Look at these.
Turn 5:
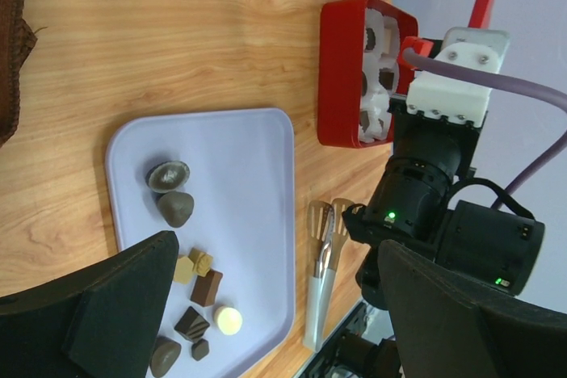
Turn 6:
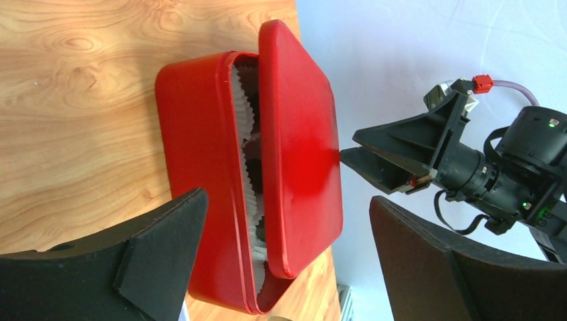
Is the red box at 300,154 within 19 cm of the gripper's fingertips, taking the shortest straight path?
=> Yes
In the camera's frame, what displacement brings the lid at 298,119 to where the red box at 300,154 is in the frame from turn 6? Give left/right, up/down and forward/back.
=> Right: 0.2 cm / down: 2.6 cm / forward: 0.2 cm
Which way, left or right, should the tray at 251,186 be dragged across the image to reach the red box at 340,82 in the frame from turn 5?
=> Right
